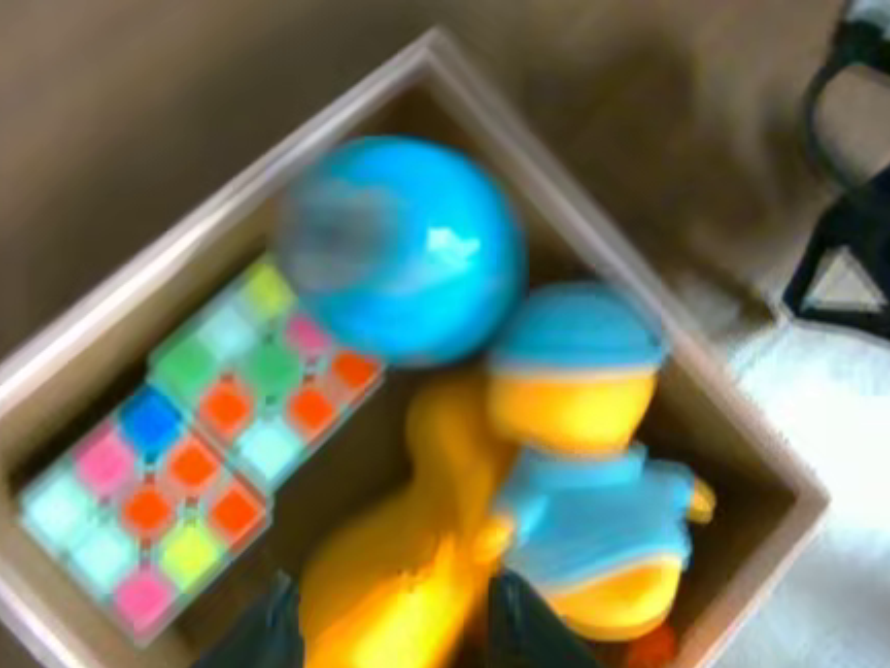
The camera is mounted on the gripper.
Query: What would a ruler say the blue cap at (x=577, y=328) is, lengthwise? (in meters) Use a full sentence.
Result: Judging from the image, the blue cap at (x=577, y=328) is about 0.045 m long.
